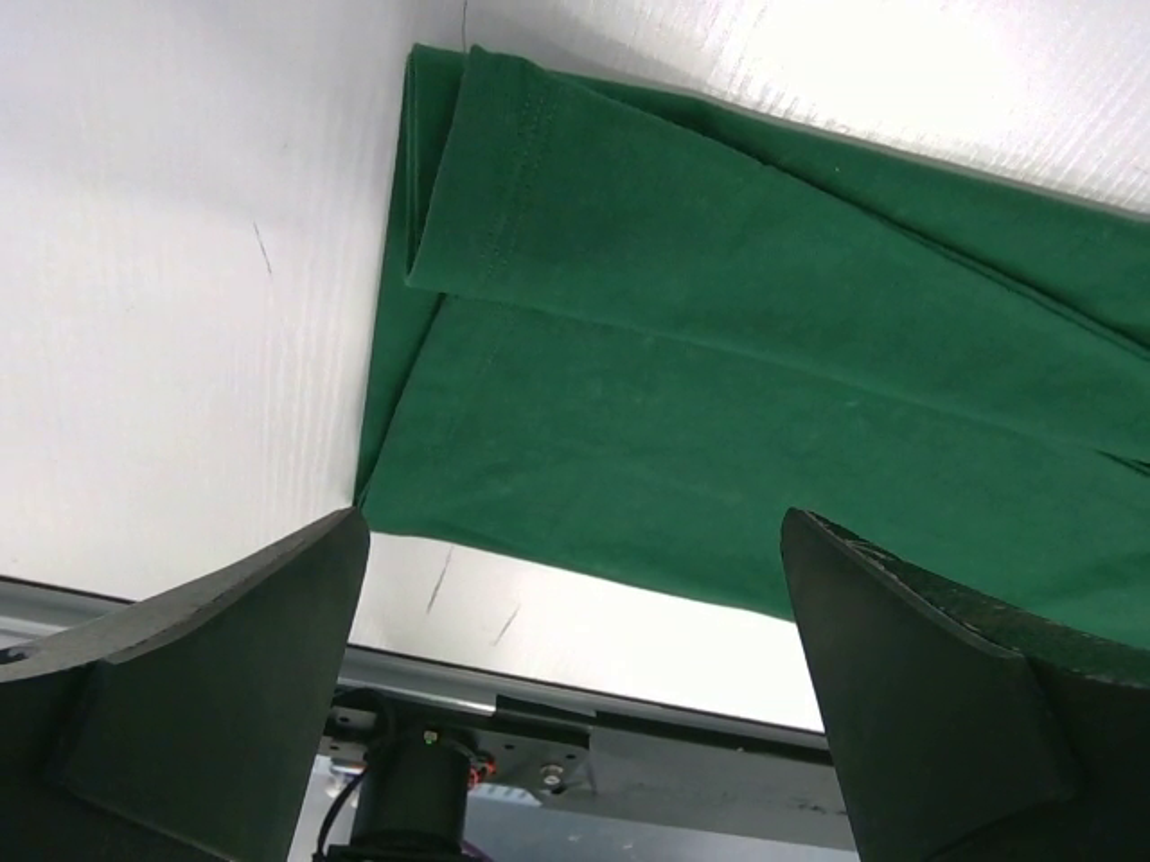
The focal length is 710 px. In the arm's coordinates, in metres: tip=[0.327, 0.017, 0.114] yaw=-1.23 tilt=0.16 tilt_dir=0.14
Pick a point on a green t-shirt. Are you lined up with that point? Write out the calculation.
Green t-shirt: pixel (757, 395)
Going straight down, the gripper lands at: (566, 295)
Offset right in the picture: about 0.067 m
Offset up in the picture: about -0.044 m
Picture right, in the arm's axes = (cos(yaw), sin(yaw)) = (cos(-1.23), sin(-1.23)) = (0.334, -0.942)
Picture up, in the arm's axes = (-sin(yaw), cos(yaw)) = (0.942, 0.334)
Move = offset right * picture right + offset up * picture up = 0.067 * (0.334, -0.942) + (-0.044) * (0.942, 0.334) = (-0.019, -0.078) m
Goal = tip + move = (0.327, 0.017) + (-0.019, -0.078) = (0.308, -0.061) m
Distance to move = sqrt((-0.019)^2 + (-0.078)^2) = 0.080 m
Lined up (within 0.02 m)? 0.080 >= 0.02, so no
